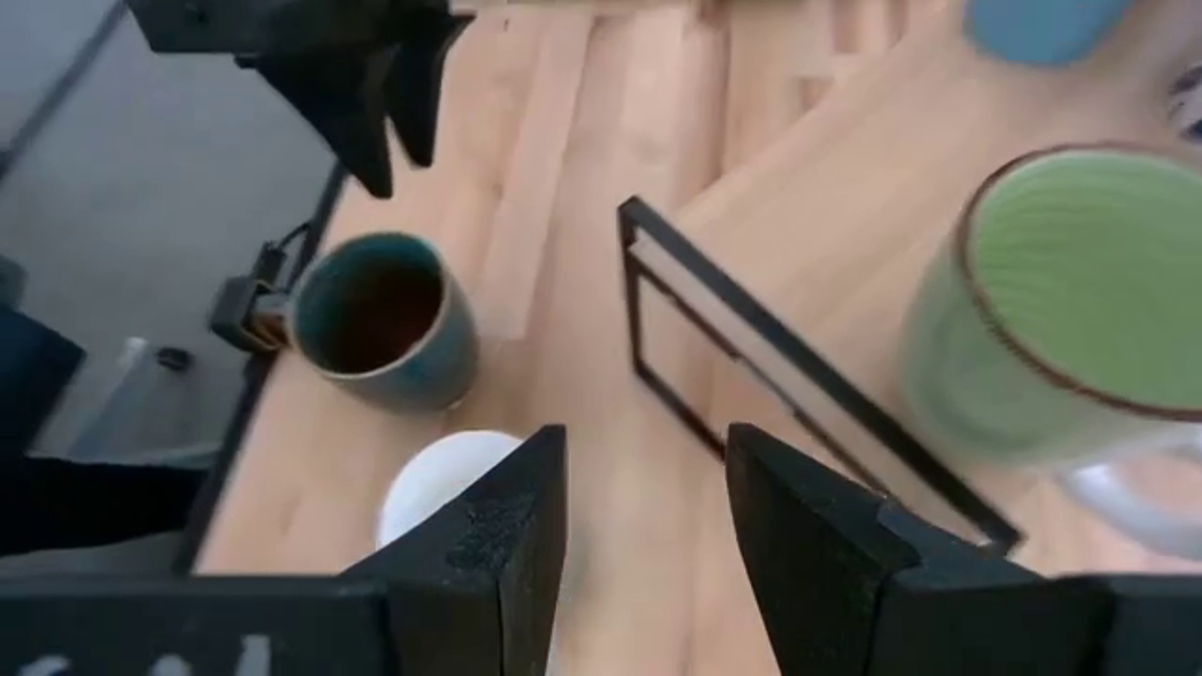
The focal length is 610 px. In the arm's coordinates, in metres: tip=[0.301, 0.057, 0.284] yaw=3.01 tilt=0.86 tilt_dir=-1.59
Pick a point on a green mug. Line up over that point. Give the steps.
Green mug: pixel (1071, 310)
Where the gripper would land: (675, 605)
Gap right in the picture ≈ 0.149 m
Gap up in the picture ≈ 0.079 m
Picture right, in the arm's axes = (cos(yaw), sin(yaw)) = (cos(3.01), sin(3.01)) = (-0.991, 0.131)
Picture up, in the arm's axes = (-sin(yaw), cos(yaw)) = (-0.131, -0.991)
Move = gap right * picture right + gap up * picture up = 0.149 * (-0.991, 0.131) + 0.079 * (-0.131, -0.991) = (-0.158, -0.059) m
New position = tip + move = (0.301, 0.057) + (-0.158, -0.059) = (0.143, -0.002) m
Length of the move = sqrt((-0.158)^2 + (-0.059)^2) = 0.169 m
Lined up to begin with (within 0.02 m)? 0.169 >= 0.02, so no
